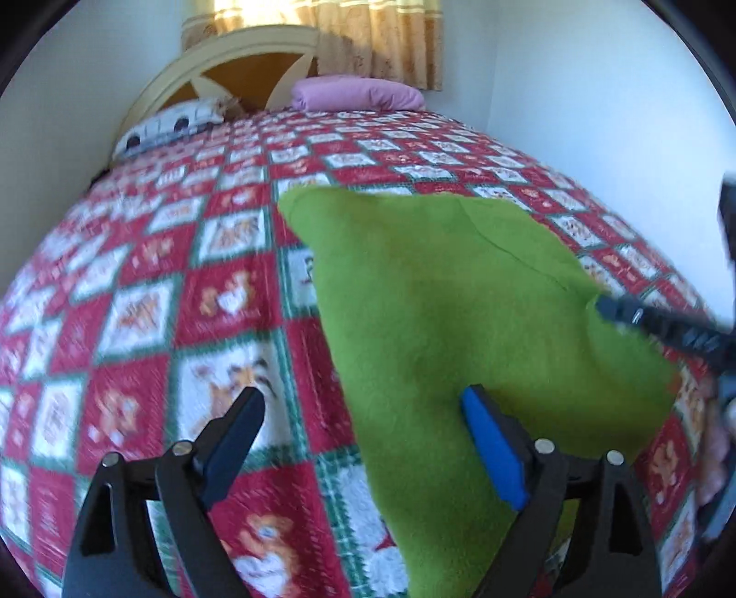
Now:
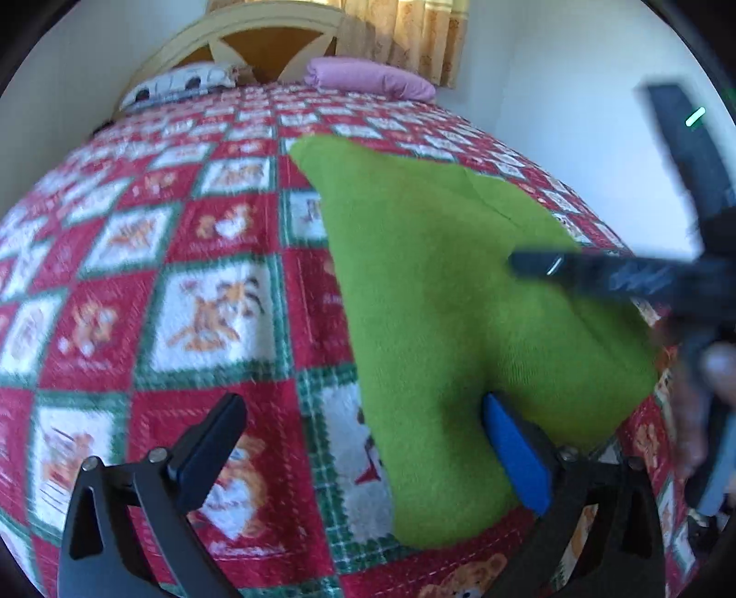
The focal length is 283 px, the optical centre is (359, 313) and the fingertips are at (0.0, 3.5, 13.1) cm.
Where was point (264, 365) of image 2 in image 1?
[282, 449]
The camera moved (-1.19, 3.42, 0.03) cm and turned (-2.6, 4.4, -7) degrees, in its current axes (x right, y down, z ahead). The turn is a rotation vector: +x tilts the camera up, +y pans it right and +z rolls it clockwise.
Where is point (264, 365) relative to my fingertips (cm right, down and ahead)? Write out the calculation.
In image 1: (282, 449)
Lens distortion: too large to triangulate
Depth by eye ~ 12.8 cm
Right of the camera ~ -4.5 cm
Down from the camera ~ 2.4 cm
From the fingertips = (right, down, depth) - fingertips = (-4.5, 2.4, 12.8) - (0.0, 3.5, 13.1) = (-4.5, -1.1, -0.3) cm
Would closing now pinch that exact spot? maybe
